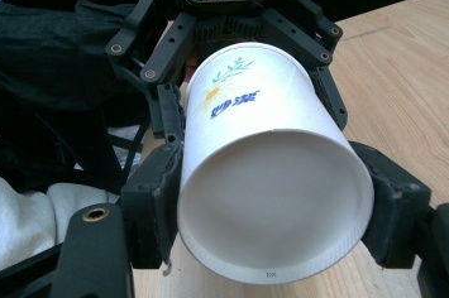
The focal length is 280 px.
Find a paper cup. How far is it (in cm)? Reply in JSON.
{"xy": [275, 208], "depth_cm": 7.4}
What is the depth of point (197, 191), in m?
0.07
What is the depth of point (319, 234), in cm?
7.8
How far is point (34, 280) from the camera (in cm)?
6.5
